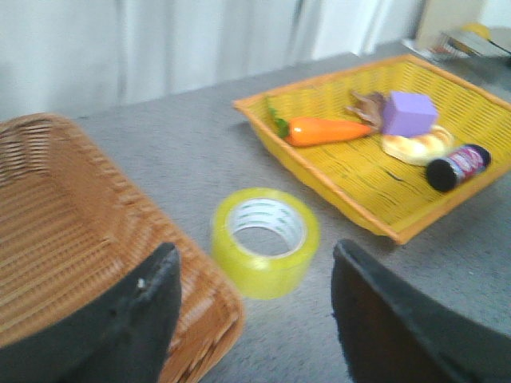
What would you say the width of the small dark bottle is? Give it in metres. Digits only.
0.041
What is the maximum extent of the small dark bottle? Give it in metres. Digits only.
0.093
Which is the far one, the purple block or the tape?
purple block
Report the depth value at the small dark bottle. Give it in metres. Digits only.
0.522
